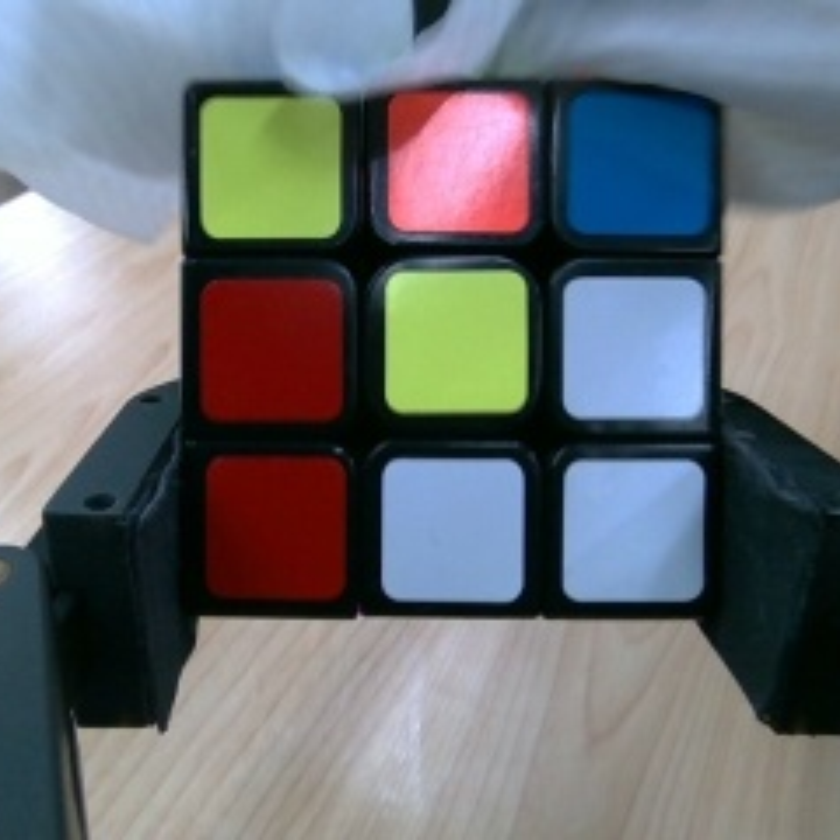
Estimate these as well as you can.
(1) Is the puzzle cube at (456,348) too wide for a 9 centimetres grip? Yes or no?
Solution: No.
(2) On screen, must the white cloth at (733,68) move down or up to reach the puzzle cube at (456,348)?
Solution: Down.
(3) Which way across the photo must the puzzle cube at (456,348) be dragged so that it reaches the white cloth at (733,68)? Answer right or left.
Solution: Right.
